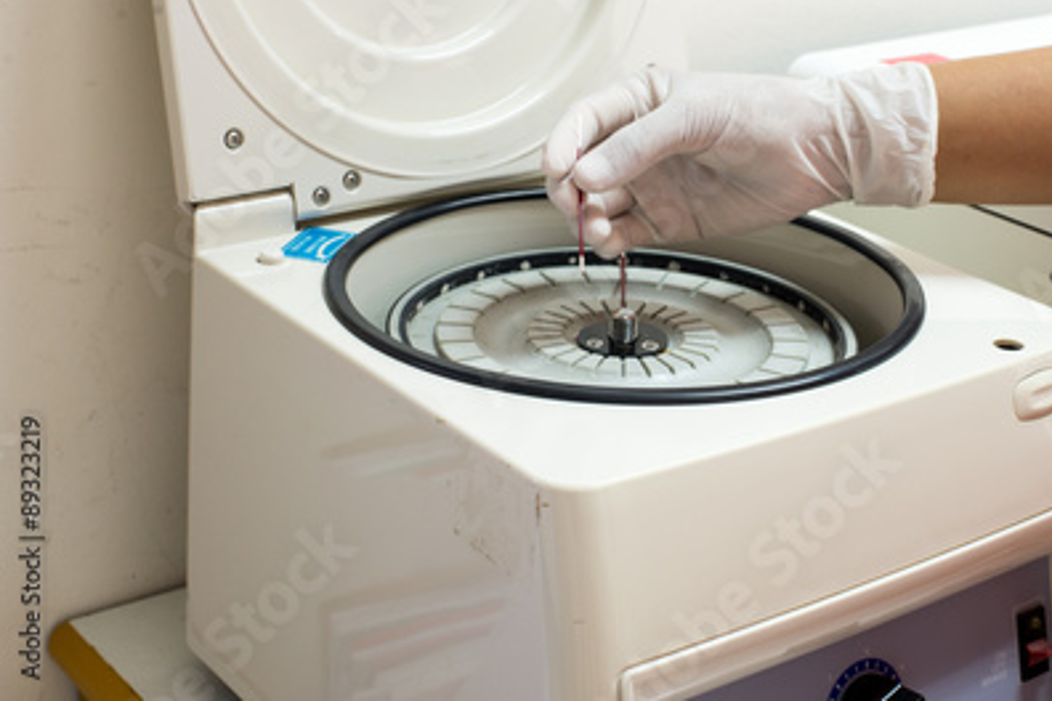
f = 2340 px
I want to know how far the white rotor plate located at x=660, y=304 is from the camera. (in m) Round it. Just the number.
1.08
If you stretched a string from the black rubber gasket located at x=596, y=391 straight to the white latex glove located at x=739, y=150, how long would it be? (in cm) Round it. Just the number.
18
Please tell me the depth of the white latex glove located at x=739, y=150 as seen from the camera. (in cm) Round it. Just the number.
104
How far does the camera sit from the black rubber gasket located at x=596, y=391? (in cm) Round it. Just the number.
90
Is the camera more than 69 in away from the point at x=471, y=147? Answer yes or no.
no
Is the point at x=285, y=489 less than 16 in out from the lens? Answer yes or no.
no
